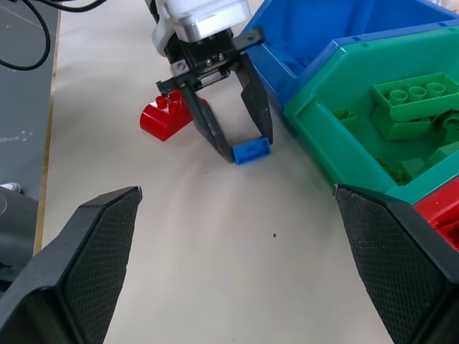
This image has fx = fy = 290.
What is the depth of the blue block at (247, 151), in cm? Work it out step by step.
Real span ≈ 3.1 cm
Endpoints: (234, 156), (269, 144)
Span in the image = √((269 − 234)² + (156 − 144)²) = 37 px
Depth = focal length × real span ÷ span in the image = 290 × 3.1 ÷ 37 = 24.3 cm
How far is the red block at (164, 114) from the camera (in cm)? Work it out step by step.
Real span ≈ 3.3 cm
Endpoints: (154, 101), (176, 131)
Span in the image = √((176 − 154)² + (131 − 101)²) = 37 px
Depth = focal length × real span ÷ span in the image = 290 × 3.3 ÷ 37 = 25.9 cm
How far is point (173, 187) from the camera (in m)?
0.22
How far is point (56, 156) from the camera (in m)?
0.23
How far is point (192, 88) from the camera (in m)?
0.22
